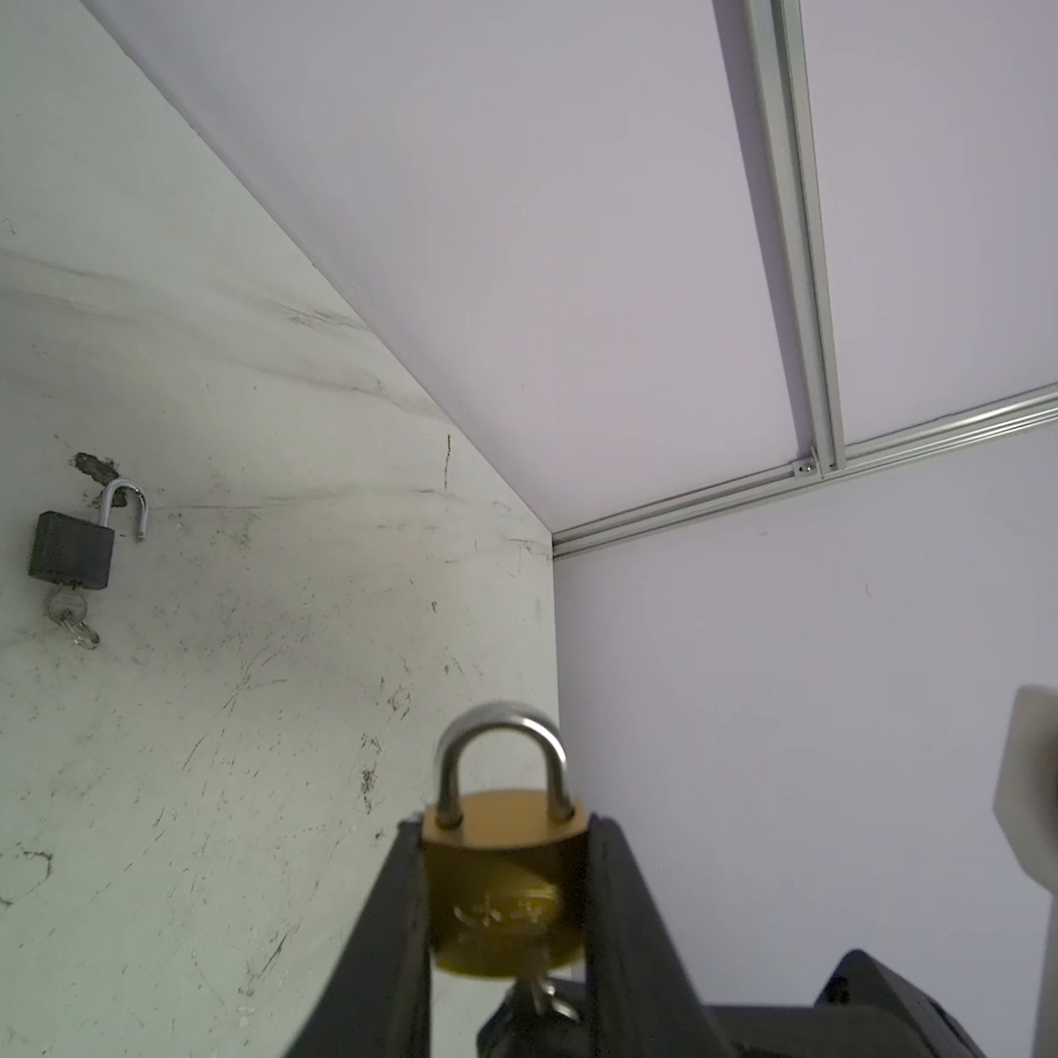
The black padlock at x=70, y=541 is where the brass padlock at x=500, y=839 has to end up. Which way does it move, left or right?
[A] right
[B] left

B

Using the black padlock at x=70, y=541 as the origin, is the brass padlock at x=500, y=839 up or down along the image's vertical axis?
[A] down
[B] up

A

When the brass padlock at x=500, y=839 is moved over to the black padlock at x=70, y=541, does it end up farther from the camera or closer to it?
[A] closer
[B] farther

B

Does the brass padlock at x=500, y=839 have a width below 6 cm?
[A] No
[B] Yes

B

